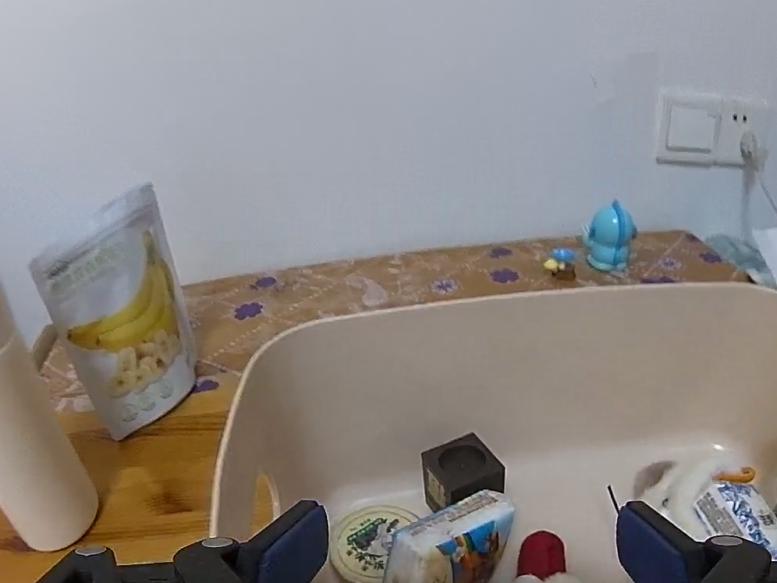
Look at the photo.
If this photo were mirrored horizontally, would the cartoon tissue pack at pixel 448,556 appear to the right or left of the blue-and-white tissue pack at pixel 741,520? Right
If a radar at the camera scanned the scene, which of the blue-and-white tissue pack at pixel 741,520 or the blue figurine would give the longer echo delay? The blue figurine
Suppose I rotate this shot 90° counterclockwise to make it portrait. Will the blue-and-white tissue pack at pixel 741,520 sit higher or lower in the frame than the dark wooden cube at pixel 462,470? Higher
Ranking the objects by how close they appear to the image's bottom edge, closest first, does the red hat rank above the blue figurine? Yes
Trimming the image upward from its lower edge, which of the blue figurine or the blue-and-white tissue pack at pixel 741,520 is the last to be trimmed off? The blue figurine
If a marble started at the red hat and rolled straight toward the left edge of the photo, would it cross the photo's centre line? Yes
